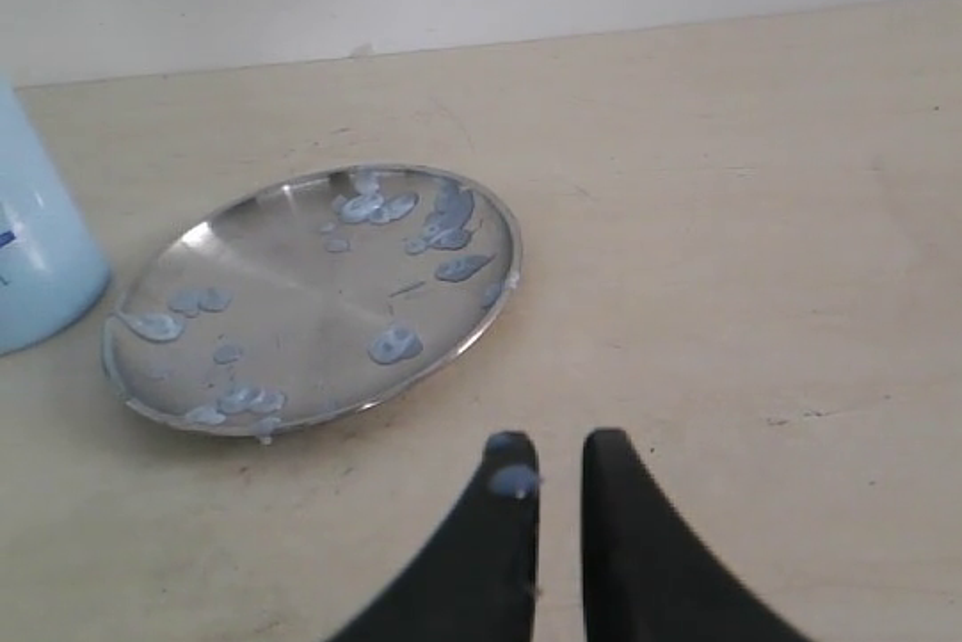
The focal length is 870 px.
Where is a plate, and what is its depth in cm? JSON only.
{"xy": [326, 292], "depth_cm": 42.1}
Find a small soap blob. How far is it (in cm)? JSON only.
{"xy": [516, 481], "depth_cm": 10.1}
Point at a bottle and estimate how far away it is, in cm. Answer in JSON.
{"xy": [54, 265], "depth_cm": 43.1}
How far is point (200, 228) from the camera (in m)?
0.464
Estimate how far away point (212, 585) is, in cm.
29.6
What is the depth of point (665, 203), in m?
0.454
